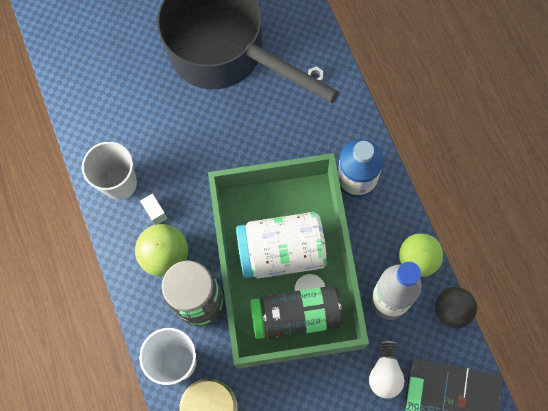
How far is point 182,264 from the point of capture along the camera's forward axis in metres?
1.126

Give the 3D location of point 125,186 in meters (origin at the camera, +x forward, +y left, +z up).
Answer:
(1.245, 0.233, 0.030)

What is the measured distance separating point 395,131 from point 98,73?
42.65 inches

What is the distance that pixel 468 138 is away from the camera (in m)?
2.234

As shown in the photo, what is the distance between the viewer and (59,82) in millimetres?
1376

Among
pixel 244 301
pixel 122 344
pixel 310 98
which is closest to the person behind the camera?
pixel 244 301

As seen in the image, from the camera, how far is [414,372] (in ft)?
3.964

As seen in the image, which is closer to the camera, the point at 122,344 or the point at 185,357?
the point at 185,357

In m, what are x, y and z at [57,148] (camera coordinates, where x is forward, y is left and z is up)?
(2.259, 0.615, 0.161)

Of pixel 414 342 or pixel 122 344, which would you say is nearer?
pixel 414 342

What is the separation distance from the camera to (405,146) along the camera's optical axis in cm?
223.2

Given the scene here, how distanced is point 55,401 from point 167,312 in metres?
0.961

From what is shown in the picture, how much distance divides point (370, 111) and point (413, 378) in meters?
0.446

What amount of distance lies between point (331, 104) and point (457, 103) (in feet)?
3.326

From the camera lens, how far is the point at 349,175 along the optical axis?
3.986 feet

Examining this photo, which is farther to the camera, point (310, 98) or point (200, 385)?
point (310, 98)

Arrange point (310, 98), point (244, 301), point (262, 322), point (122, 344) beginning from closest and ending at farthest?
point (262, 322) → point (244, 301) → point (310, 98) → point (122, 344)

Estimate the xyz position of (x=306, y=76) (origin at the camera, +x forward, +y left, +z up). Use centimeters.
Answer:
(124.1, -5.1, 20.2)

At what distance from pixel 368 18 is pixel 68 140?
4.137 feet

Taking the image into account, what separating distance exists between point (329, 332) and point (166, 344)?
253 mm

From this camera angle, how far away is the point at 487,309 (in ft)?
6.895

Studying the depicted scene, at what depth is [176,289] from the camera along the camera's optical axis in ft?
3.662

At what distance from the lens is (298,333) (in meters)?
1.191
